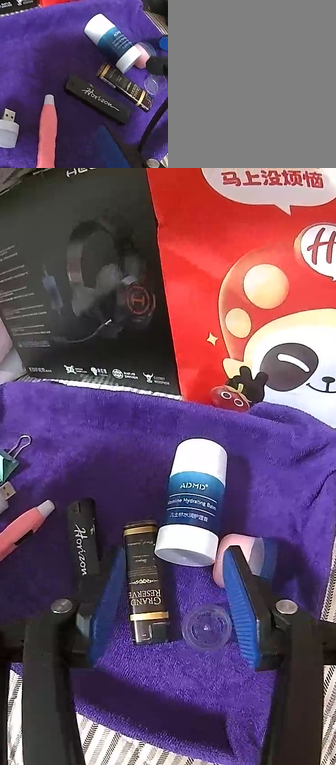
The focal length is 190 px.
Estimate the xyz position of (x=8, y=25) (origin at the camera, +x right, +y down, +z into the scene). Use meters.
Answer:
(-0.084, -0.067, 0.193)

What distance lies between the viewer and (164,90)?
0.255 m

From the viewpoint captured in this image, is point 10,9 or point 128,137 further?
point 10,9

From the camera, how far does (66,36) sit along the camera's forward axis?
0.241 m

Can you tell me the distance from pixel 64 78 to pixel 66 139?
0.229 ft

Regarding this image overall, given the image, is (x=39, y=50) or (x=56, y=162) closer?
(x=56, y=162)

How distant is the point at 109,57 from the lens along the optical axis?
0.235 m

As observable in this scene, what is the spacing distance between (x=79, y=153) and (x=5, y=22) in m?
0.162

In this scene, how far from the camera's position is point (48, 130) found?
16.9 centimetres

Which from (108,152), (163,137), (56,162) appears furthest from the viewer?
(163,137)

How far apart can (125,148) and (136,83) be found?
0.163m

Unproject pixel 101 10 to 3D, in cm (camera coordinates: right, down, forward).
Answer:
(3.0, -10.6, 26.1)

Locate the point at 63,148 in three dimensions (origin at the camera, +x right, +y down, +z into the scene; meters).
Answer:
(-0.018, 0.063, 0.178)

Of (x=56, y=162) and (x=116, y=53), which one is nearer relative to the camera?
(x=56, y=162)

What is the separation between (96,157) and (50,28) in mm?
162

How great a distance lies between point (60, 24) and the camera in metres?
0.236

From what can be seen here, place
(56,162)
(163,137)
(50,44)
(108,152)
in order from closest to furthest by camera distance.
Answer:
(108,152)
(56,162)
(163,137)
(50,44)

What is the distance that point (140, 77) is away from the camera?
0.822 feet

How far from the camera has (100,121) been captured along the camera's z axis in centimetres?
20.4

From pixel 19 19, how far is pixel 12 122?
0.388 feet

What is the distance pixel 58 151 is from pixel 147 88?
14.3cm

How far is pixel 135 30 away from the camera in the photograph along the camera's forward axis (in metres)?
0.289

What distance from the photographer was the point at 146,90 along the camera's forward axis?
0.244 meters
